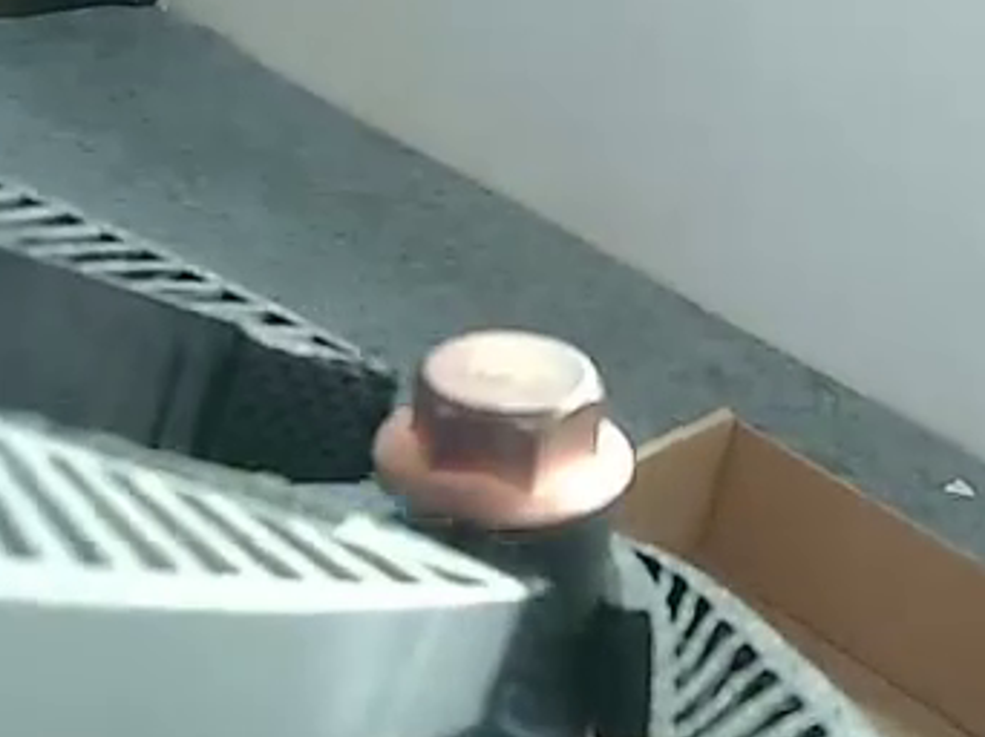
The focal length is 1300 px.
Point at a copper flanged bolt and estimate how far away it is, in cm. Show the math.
Pixel: (502, 439)
Edge pixels: (381, 430), (617, 430)
Size in pixels = 617 − 381 = 236 px
True size ≈ 2.0 cm
Depth = focal length × true size ÷ size in pixels = 1300 × 2.0 ÷ 236 = 11.0 cm
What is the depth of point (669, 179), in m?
0.57
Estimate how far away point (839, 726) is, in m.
0.10
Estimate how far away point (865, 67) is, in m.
0.50
